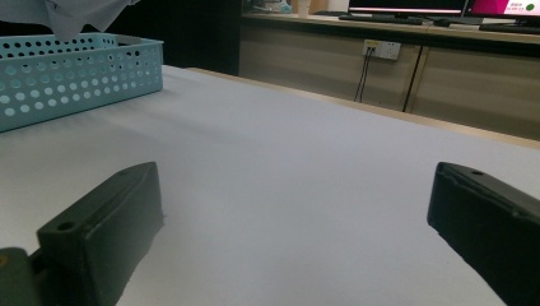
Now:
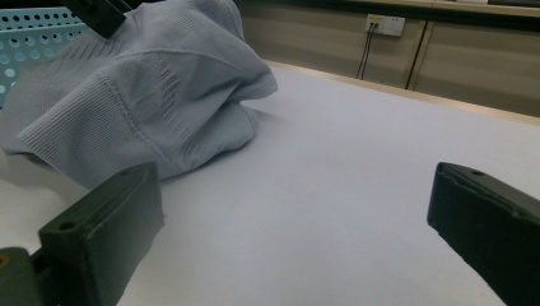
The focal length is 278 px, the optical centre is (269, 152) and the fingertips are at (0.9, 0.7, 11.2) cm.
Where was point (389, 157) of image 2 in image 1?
[385, 177]
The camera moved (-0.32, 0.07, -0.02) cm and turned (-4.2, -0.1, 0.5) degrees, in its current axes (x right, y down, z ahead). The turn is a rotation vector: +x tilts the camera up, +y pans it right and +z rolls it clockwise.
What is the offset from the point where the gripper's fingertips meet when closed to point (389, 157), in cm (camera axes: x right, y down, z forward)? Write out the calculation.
Match in image 1: (385, 177)
Lens distortion: small
Without the rotation = (385, 177) rotated by (4.2, 0.1, -0.5) degrees = (385, 156)
Disparity in x = 385 - 389 = -4 px, too small to triangulate
Depth: about 27.4 cm
Right of the camera = (x - centre x) * depth / focal length = (389 - 269) * 27.4 / 278 = 11.8 cm
Down from the camera = (y - centre y) * depth / focal length = (157 - 152) * 27.4 / 278 = 0.5 cm
Offset = (right, down, depth) - fingertips = (11.8, 0.5, 27.4) - (0.9, 0.7, 11.2) = (10.9, -0.2, 16.2) cm
Between the fingers? no
